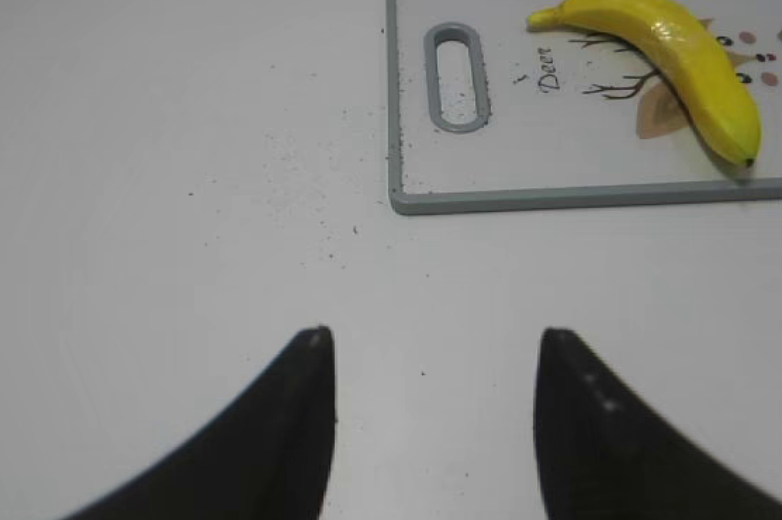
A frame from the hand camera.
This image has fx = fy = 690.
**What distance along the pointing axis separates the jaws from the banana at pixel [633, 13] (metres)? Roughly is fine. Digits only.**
0.38

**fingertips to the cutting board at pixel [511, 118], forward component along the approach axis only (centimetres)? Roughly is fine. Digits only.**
34

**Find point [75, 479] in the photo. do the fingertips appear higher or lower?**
higher

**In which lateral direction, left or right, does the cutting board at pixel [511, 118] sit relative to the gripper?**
right

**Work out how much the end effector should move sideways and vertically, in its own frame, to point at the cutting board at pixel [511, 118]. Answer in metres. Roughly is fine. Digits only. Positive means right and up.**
(0.05, -0.04)

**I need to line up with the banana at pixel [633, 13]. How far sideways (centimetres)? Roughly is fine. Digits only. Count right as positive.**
14

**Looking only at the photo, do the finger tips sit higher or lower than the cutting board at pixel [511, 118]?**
lower

